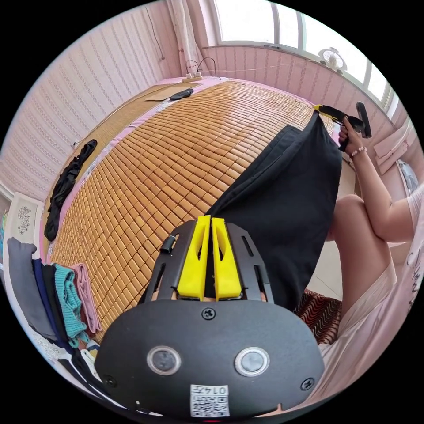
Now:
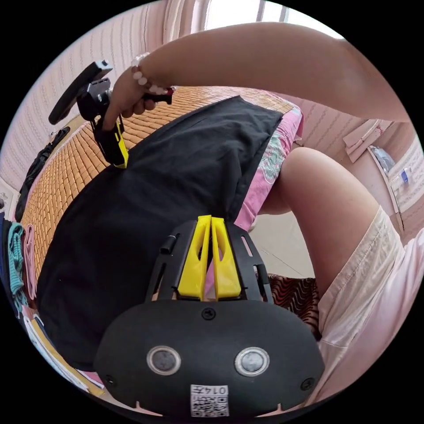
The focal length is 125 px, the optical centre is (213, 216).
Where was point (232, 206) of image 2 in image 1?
[304, 269]
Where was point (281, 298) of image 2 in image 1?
[313, 315]
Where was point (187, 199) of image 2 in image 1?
[277, 267]
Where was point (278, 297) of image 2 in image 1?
[311, 314]
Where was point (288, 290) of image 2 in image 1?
[320, 307]
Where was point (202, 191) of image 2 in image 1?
[286, 260]
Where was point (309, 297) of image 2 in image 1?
[335, 314]
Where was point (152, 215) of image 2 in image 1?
hidden
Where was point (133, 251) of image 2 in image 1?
hidden
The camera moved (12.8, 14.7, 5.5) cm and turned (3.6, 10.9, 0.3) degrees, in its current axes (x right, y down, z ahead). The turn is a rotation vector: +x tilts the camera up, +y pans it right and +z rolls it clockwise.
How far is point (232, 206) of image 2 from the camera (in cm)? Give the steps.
Match in image 1: (304, 269)
Lens distortion: too large to triangulate
Depth: about 18.8 cm
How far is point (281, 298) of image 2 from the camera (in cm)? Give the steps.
Match in image 1: (313, 315)
Lens distortion: too large to triangulate
Depth: about 26.5 cm
